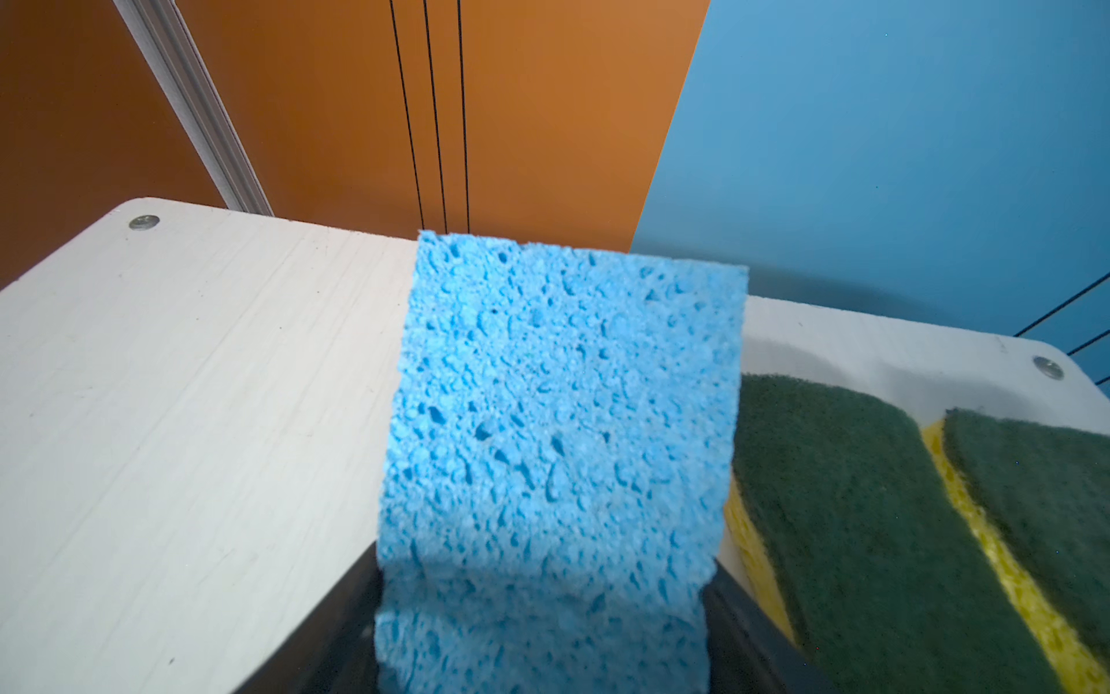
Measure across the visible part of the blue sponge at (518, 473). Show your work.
True size ≈ 6.0 cm
Endpoints: (387, 459), (726, 495)
Apparent size = √((726 − 387)² + (495 − 459)²) = 341 px
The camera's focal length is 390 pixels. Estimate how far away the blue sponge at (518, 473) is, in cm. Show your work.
Depth = focal length × true size / apparent size = 390 × 6.0 / 341 = 6.9 cm
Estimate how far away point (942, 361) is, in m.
0.193
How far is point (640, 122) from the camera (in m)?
0.336
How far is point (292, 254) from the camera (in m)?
0.192
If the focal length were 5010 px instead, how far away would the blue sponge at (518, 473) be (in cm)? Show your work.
Depth = focal length × true size / apparent size = 5010 × 6.0 / 341 = 88.2 cm
